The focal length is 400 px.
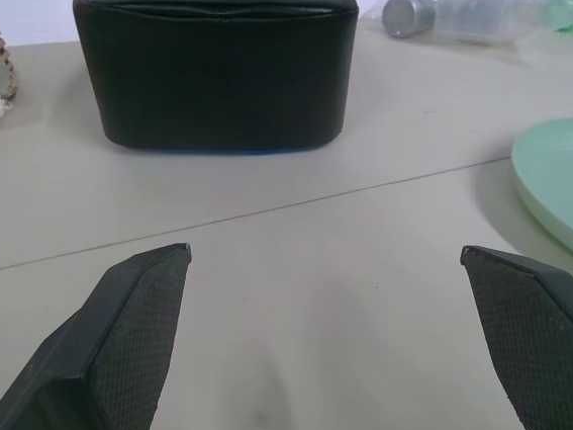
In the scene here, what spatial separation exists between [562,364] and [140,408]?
2.81 inches

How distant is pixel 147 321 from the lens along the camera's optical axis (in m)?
0.074

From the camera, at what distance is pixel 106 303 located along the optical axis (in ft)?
0.221

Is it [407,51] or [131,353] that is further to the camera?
[407,51]

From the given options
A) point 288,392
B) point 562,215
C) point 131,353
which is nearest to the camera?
point 131,353

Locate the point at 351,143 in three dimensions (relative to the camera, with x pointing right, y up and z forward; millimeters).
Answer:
(53, 59, 332)

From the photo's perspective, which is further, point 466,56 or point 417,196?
point 466,56

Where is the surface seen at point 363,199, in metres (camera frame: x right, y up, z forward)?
(0.052, 0.010, 0.272)

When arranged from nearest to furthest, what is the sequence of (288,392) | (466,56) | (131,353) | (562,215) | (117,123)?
(131,353) < (288,392) < (562,215) < (117,123) < (466,56)

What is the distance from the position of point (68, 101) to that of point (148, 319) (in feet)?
1.253

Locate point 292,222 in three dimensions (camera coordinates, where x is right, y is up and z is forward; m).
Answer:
(0.004, -0.005, 0.253)

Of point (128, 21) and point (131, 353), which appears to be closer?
point (131, 353)

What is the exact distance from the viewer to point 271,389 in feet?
0.529

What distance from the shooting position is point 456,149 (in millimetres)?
323

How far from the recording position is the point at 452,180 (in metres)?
0.288

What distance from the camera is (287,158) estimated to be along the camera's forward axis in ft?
1.032

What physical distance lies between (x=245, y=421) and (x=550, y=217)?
0.195 m

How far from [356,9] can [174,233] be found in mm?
194

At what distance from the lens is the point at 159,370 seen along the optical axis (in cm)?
7.8

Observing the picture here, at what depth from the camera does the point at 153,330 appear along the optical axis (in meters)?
0.076

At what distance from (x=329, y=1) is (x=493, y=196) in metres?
0.171

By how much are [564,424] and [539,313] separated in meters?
0.018

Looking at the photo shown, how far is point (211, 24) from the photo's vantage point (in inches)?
10.17
